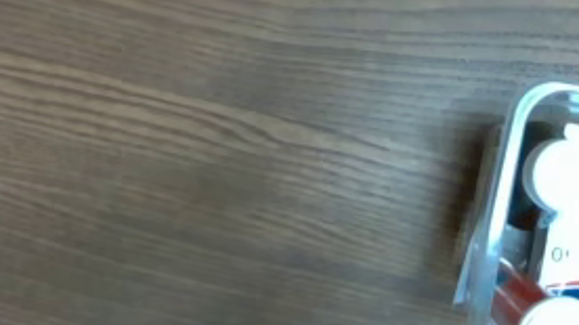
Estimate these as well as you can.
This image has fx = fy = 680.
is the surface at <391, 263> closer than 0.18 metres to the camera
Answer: nope
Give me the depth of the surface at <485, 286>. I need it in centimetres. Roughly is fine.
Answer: 28 centimetres
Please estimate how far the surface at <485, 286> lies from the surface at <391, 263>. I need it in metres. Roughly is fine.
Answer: 0.10 metres
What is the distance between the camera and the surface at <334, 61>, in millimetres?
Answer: 384 millimetres
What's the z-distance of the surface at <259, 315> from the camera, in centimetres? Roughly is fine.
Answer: 38 centimetres
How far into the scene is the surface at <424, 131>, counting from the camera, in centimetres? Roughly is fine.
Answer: 38 centimetres
